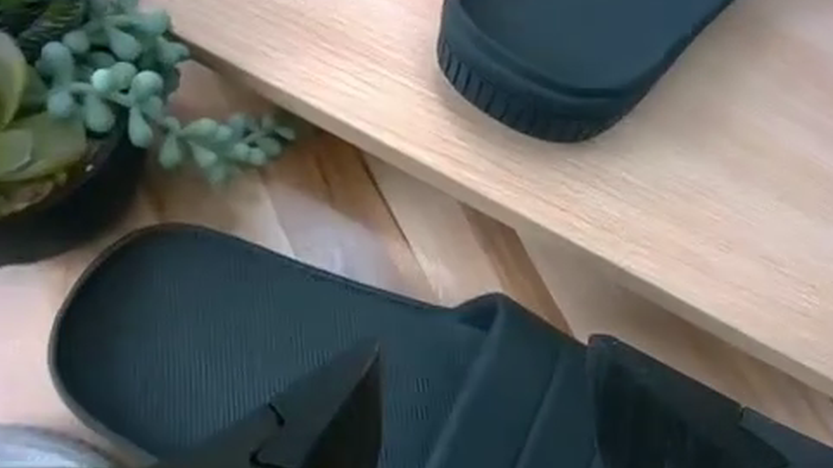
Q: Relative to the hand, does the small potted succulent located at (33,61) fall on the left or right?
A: Looks like left.
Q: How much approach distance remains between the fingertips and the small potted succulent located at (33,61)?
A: Close to 75 millimeters.
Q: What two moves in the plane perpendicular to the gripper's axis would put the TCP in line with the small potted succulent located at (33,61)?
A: Move 130 millimeters left and 56 millimeters up.
